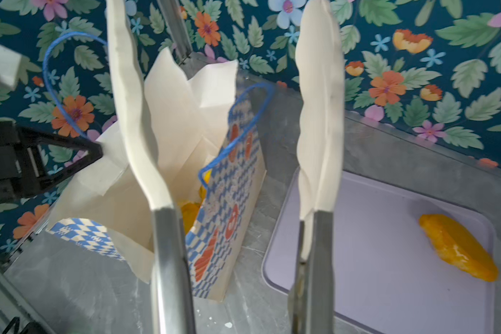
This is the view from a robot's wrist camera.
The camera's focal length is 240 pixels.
Pushing it away from the image centre, which direction does the flattish orange-yellow pastry at pixel x=458, y=247 go: left or right?
A) left
B) right

B

Suppose the picture is rotated 270 degrees clockwise. Is the lilac tray at pixel x=403, y=295 then in the bottom or top half?
A) bottom
B) top

B

Suppose the picture is shown in a mirror. Does the lilac tray at pixel x=403, y=295 then appear on the right?
A) yes
B) no

B

Would the centre of the photo get closer to the flattish orange-yellow pastry at pixel x=458, y=247 if the flattish orange-yellow pastry at pixel x=458, y=247 were nudged slightly leftward?
A) no
B) yes

B

